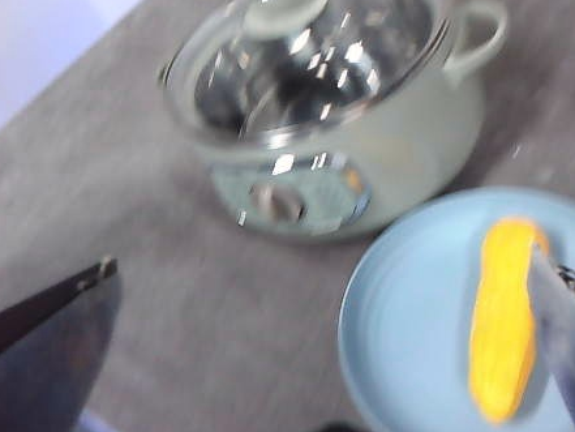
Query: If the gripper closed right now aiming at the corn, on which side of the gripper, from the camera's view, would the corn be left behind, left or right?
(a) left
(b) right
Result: (b) right
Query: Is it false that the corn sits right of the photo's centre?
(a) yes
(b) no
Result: (b) no
